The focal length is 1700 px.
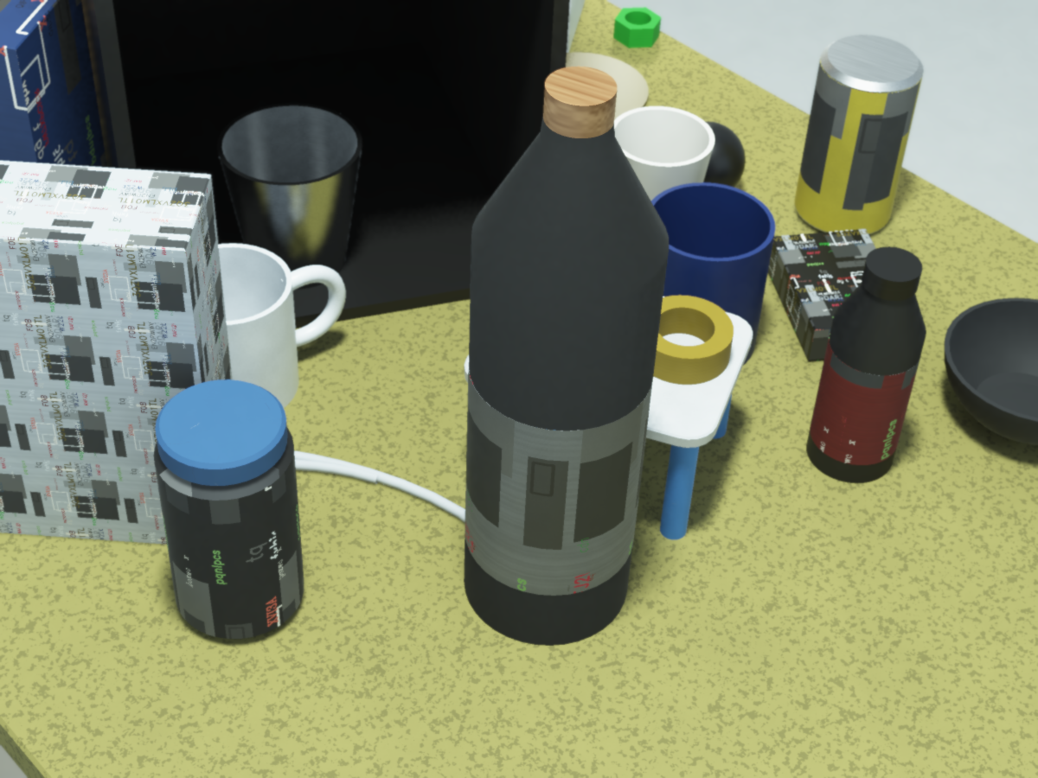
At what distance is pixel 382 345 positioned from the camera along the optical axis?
1.048 metres

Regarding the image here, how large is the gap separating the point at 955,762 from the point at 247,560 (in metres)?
0.362

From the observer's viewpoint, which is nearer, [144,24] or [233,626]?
[233,626]

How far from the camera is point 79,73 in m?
1.026

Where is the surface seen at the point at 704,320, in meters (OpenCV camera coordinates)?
(0.101, -0.038, 0.928)

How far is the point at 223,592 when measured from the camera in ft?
2.765

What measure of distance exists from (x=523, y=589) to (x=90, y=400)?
0.778 feet

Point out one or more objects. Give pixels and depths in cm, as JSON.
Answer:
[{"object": "jar", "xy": [230, 507], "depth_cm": 80.3}, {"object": "cup", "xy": [293, 156], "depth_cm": 108.1}]

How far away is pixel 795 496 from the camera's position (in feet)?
3.167

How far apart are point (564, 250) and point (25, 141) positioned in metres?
0.415

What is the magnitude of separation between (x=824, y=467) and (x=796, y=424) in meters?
0.042

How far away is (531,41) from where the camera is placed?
39.78 inches

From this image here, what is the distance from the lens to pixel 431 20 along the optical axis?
1.248 metres

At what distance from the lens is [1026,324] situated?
1043mm

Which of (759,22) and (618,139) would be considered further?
(759,22)

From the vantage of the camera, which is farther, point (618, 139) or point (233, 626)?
point (618, 139)

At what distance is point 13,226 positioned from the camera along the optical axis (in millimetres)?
789

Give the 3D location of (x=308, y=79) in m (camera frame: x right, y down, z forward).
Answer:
(-0.155, -0.228, 1.249)
